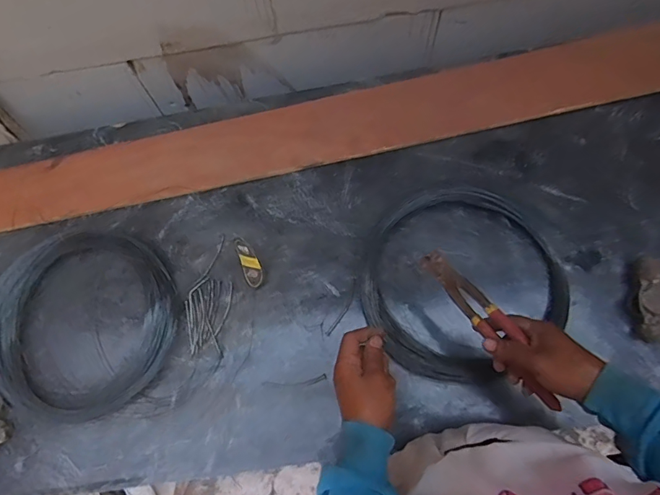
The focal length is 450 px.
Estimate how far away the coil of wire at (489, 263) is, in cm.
68.7
